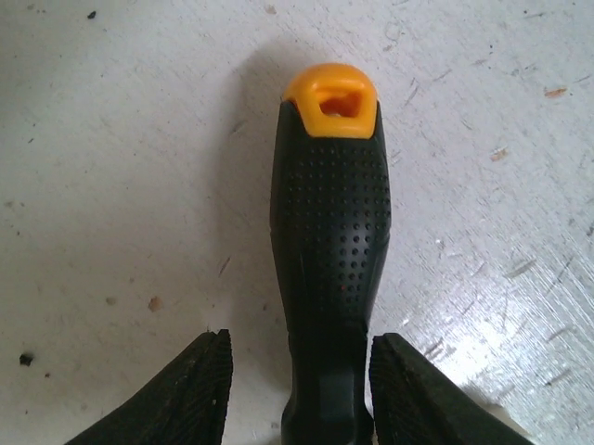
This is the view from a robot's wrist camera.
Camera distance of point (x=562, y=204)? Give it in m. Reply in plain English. 0.111 m or so.
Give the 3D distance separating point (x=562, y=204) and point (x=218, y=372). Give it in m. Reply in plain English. About 0.112 m, straight-line.
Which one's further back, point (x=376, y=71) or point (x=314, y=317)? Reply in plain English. My answer is point (x=376, y=71).
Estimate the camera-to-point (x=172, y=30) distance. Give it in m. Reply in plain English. Around 0.098 m.
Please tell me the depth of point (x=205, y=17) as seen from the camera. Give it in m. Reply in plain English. Around 0.099 m.
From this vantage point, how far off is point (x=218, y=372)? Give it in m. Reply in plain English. 0.084 m, roughly.
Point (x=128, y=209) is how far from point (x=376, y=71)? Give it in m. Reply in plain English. Estimated: 0.080 m.
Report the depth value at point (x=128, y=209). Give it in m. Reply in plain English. It's 0.100 m away.
